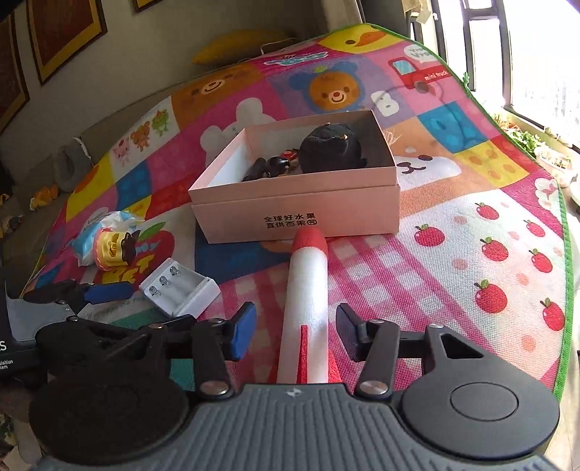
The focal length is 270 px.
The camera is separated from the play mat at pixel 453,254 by 20.6cm.
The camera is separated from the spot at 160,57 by 99.9cm.
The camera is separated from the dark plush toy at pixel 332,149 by 25.8cm.
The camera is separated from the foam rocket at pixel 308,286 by 17.0cm.
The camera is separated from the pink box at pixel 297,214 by 24.4cm.
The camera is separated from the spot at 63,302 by 15.3cm.
